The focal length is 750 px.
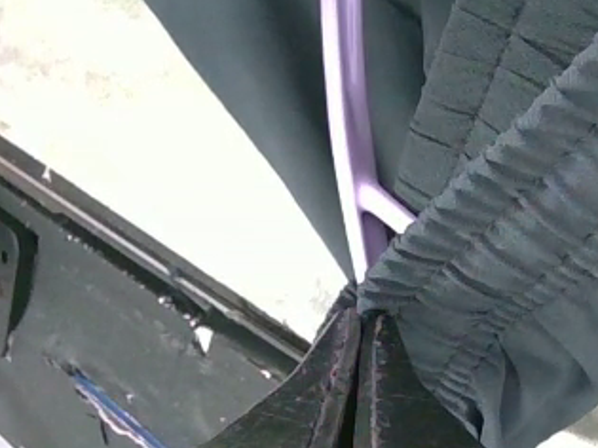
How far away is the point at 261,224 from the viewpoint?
27.8 centimetres

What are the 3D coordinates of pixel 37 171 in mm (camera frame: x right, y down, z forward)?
(-122, -24, 369)

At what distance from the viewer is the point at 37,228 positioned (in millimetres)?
367

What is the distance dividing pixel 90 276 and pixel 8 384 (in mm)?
93

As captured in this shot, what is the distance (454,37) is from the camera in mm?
158

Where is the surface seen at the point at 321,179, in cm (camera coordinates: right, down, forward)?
(0.7, -1.3, 22.0)

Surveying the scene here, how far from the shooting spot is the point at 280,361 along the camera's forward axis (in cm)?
27.8

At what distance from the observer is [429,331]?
0.146 meters

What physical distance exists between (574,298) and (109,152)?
236 millimetres

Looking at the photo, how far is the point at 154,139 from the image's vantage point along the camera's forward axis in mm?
312

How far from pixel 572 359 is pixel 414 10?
106 mm

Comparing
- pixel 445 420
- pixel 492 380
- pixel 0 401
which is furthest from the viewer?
pixel 0 401

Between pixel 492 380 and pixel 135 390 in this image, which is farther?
pixel 135 390

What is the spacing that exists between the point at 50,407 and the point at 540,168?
12.09 inches

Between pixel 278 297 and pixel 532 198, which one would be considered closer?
pixel 532 198

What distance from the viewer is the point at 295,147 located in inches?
8.80

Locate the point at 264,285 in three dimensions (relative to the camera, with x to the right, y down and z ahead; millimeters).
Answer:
(-12, 23, 280)

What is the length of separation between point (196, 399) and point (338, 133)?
168 millimetres

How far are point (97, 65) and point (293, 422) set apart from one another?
0.888 ft

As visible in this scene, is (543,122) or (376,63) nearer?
(543,122)

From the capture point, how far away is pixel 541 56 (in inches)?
5.90

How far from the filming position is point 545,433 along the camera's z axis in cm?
16.8

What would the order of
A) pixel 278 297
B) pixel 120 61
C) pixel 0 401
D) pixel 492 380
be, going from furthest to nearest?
pixel 0 401 → pixel 120 61 → pixel 278 297 → pixel 492 380
